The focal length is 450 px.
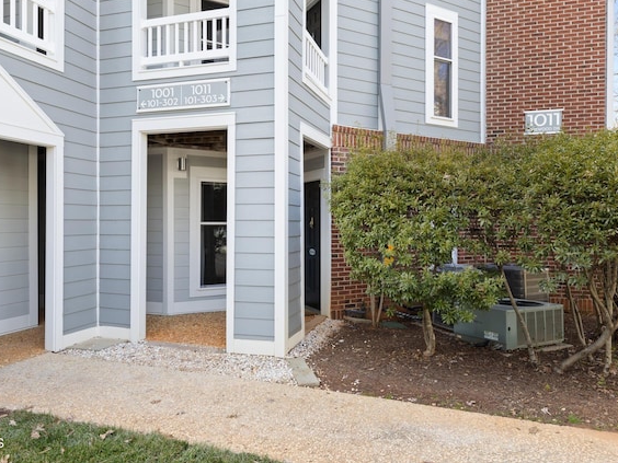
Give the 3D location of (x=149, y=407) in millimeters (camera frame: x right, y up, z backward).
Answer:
(-1303, -1443, -3744)

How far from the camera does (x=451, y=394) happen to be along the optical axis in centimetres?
417

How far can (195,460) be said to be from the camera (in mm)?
2899

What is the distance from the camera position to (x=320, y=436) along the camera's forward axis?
3241 mm

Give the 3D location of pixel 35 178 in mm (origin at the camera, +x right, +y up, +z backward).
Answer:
(-3864, 745, -6499)

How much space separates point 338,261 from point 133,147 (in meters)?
3.36

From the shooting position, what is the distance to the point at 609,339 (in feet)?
14.6

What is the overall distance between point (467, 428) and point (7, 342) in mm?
5468

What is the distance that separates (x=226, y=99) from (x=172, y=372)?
10.1 feet

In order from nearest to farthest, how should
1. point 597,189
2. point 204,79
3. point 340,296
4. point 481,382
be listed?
point 597,189
point 481,382
point 204,79
point 340,296

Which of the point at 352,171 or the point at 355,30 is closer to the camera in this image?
the point at 352,171

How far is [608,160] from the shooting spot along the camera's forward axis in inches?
146

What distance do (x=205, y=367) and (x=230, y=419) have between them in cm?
142

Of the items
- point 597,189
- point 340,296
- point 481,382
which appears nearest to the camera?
point 597,189

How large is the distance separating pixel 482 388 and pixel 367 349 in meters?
1.60

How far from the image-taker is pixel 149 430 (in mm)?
3331

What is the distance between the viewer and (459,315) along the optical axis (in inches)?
183

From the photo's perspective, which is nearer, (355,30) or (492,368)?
(492,368)

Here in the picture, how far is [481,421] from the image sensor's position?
3479mm

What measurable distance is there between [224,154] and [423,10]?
4353 millimetres

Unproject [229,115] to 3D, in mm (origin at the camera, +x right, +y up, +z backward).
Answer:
(-928, 1359, -5323)

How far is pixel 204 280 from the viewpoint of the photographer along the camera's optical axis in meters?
7.65

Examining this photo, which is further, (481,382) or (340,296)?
(340,296)
